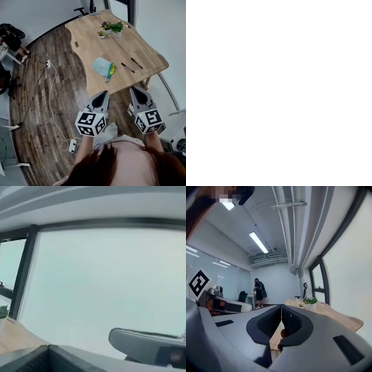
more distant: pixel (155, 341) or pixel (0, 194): pixel (0, 194)
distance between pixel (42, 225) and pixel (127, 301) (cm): 121.6
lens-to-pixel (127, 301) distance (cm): 106.3
